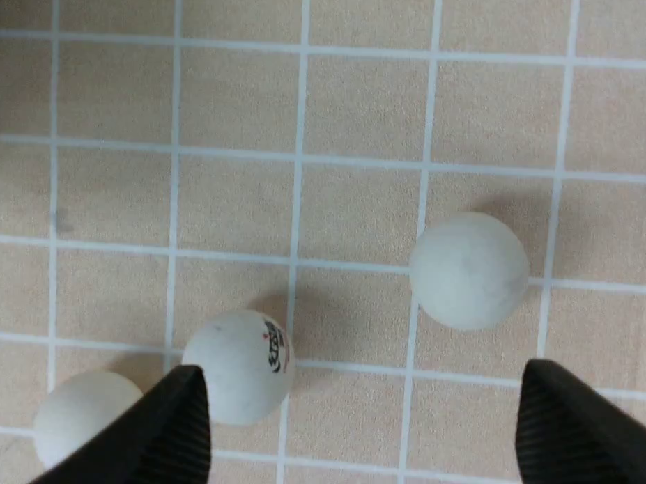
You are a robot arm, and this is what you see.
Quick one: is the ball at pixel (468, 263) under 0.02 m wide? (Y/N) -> N.
